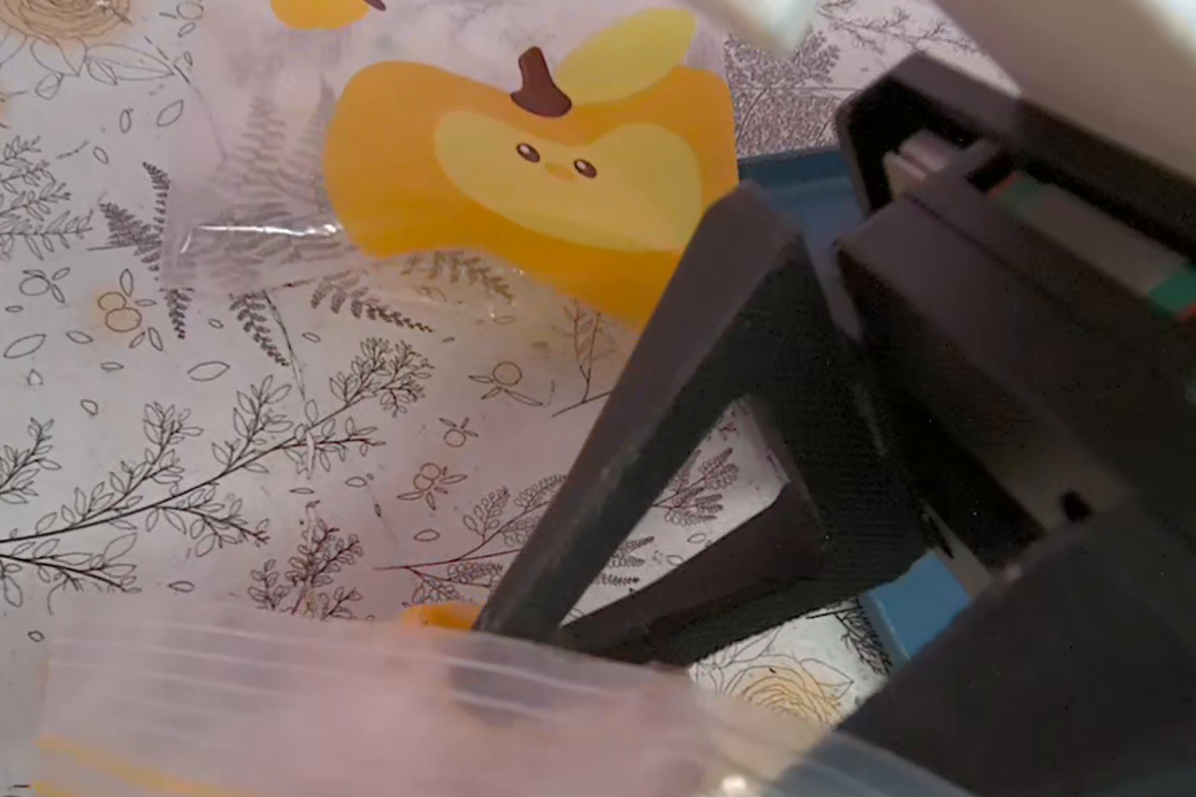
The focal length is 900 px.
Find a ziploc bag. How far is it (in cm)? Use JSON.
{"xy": [458, 89], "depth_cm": 26.6}
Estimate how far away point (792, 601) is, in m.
0.148
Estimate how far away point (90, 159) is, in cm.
26.7
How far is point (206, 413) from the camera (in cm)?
24.2
